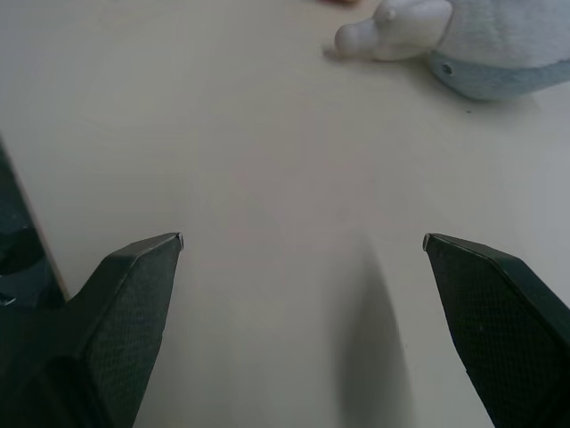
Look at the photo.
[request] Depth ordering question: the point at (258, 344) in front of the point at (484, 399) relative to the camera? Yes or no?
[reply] No
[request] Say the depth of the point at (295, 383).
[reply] Roughly 9.7 cm
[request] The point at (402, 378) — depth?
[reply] Roughly 10.3 cm
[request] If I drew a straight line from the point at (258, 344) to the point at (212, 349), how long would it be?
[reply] Roughly 1.3 cm
